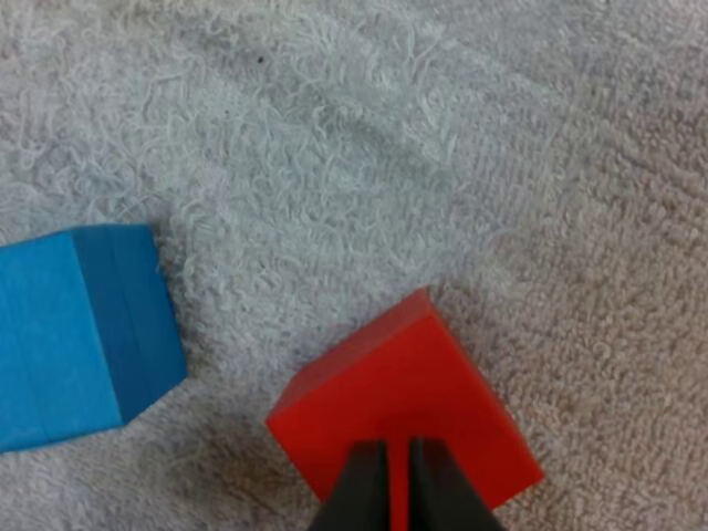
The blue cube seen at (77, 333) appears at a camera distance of 130mm.
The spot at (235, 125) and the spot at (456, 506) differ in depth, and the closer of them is the spot at (456, 506).
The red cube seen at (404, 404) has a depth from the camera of 119mm.
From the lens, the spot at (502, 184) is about 159mm away.
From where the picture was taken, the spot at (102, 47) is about 158mm away.
